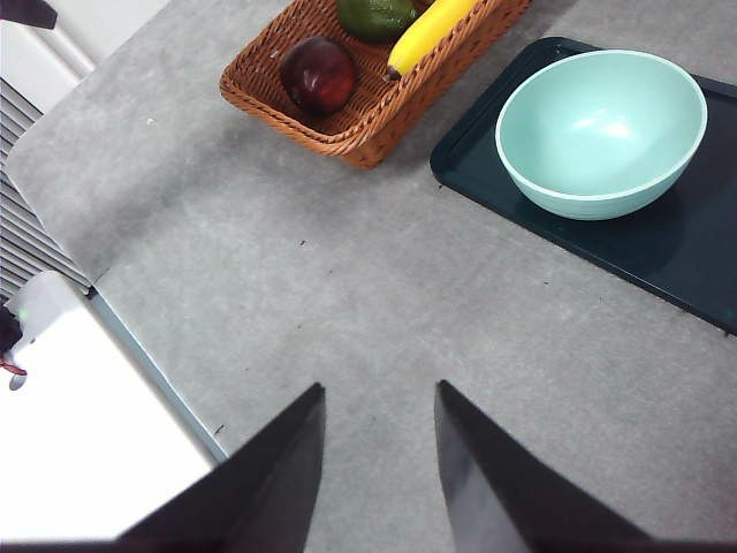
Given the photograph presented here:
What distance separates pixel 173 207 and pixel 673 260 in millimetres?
429

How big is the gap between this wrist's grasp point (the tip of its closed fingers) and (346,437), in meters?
0.227

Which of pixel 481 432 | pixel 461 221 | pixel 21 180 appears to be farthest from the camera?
pixel 21 180

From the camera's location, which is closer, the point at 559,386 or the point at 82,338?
the point at 559,386

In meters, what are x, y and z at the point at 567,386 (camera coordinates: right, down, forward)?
(0.111, 0.066, 0.306)

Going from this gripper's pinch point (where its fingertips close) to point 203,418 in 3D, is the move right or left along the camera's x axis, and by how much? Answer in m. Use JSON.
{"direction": "left", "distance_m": 0.128}

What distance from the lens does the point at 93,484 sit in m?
0.385

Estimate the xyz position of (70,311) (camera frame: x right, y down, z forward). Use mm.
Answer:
(-285, 34, 485)

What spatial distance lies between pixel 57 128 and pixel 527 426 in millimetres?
674

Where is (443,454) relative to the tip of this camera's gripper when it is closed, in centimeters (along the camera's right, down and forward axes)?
(1.3, 0.8, -1.5)

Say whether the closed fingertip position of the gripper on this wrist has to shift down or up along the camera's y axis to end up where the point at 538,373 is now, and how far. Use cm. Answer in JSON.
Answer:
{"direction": "down", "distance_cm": 3.0}

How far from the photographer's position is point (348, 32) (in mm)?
503

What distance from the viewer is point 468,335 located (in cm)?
34.1

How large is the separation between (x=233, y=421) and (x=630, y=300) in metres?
0.277

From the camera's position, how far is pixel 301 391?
36.4 centimetres

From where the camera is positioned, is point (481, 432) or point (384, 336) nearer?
point (481, 432)

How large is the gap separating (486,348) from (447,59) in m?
0.236

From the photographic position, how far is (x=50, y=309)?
497 millimetres

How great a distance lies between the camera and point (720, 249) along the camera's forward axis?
0.312 m

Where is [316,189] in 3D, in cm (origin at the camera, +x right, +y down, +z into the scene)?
(-5.4, -7.5, 45.6)

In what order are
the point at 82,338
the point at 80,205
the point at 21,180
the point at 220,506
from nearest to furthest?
the point at 220,506 < the point at 82,338 < the point at 80,205 < the point at 21,180

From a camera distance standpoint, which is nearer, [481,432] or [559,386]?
[481,432]

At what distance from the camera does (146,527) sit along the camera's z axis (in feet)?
0.228

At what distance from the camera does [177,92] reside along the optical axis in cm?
60.8

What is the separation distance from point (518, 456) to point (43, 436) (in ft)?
1.509

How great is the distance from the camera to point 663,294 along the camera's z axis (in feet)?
1.012

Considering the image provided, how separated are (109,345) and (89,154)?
276 mm
